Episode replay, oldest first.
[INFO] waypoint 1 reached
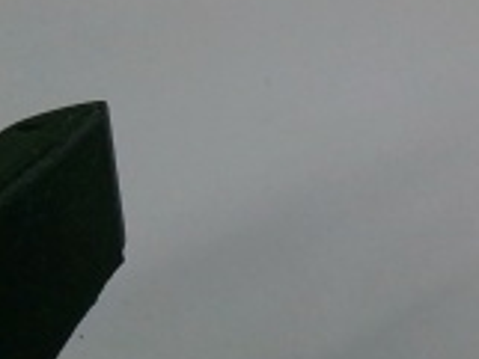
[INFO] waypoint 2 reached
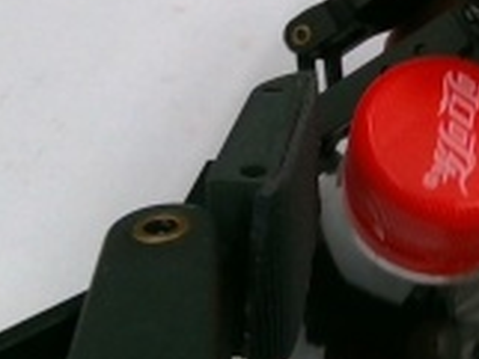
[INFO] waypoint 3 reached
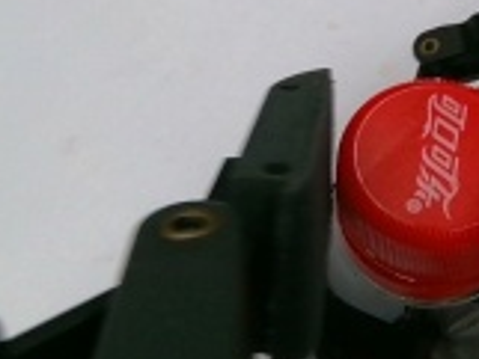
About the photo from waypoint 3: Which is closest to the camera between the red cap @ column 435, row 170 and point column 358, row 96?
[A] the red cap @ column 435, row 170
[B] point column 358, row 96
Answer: A
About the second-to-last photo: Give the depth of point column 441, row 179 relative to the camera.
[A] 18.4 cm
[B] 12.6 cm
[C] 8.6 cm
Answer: C
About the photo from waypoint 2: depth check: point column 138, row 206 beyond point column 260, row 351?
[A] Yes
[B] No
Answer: A
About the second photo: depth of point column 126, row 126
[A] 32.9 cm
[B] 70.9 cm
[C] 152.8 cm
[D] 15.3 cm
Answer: A
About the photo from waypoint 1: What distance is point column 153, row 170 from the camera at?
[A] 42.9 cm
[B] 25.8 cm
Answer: B
